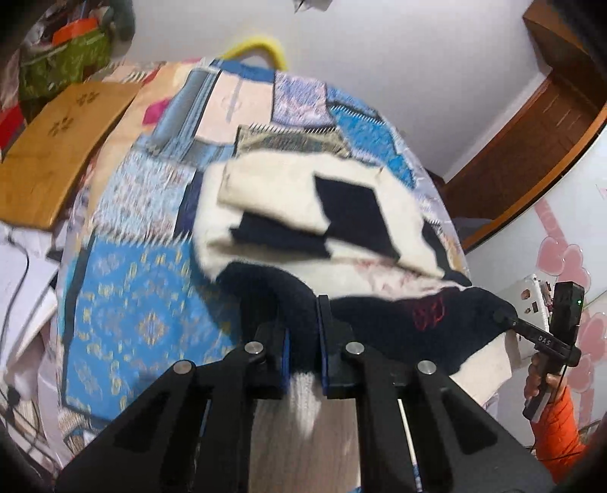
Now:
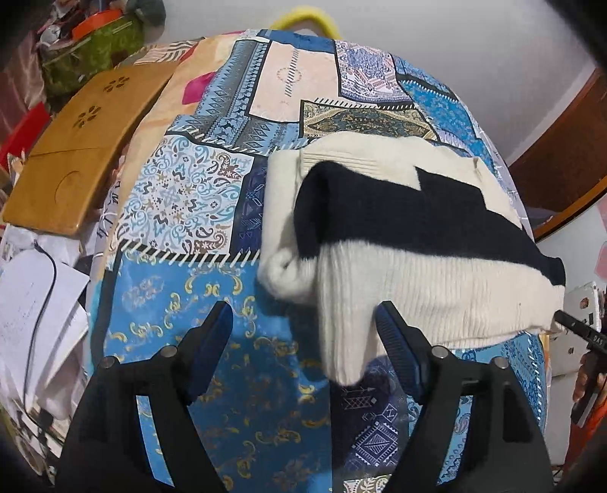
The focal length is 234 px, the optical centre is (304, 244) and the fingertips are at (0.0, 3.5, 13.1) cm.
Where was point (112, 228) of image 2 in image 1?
[89, 215]
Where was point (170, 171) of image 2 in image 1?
[134, 177]
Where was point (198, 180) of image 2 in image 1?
[154, 184]
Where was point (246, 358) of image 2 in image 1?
[182, 305]
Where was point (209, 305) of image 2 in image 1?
[157, 270]
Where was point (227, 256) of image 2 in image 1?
[172, 236]
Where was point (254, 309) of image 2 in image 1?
[188, 271]
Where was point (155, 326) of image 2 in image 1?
[117, 287]
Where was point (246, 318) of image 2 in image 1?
[183, 278]
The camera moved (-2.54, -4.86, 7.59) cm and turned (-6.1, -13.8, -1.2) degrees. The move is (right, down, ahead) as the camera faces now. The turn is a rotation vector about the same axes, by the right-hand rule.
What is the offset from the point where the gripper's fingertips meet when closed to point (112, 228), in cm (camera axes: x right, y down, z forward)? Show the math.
In image 1: (89, 215)
Lens distortion: too large to triangulate
Depth: about 17.3 cm
Right of the camera: about -19.0 cm
Down from the camera: about -1.6 cm
From the fingertips = (right, down, depth) - fingertips = (-19.0, -1.6, 17.3) - (0.0, 3.5, 13.1) = (-19.0, -5.1, 4.2) cm
Would the fingertips close on that exact spot? no
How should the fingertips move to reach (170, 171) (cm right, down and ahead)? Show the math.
In image 1: (134, 177)
Lens distortion: too large to triangulate
Depth: about 21.0 cm
Right of the camera: about -14.2 cm
Down from the camera: about -7.8 cm
From the fingertips = (right, down, depth) - fingertips = (-14.2, -7.8, 21.0) - (0.0, 3.5, 13.1) = (-14.2, -11.3, 7.9) cm
Would the fingertips close on that exact spot? no
